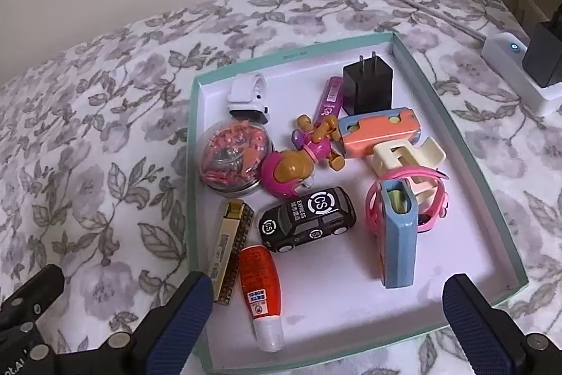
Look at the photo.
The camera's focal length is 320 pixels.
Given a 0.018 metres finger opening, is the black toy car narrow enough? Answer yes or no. no
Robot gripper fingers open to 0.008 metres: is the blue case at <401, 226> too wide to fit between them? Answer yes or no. yes
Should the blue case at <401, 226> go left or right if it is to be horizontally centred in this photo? left
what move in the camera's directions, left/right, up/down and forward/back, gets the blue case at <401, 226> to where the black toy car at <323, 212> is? left by 0.042 metres, up by 0.003 metres, forward by 0.054 metres
